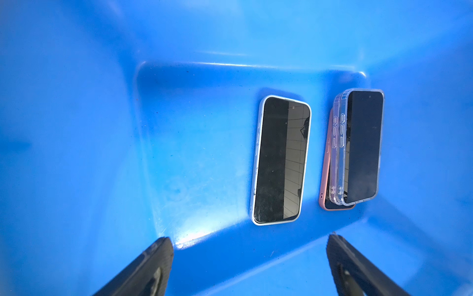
Q: how far are the fingertips from the phone located at [283, 132]?
0.148 m
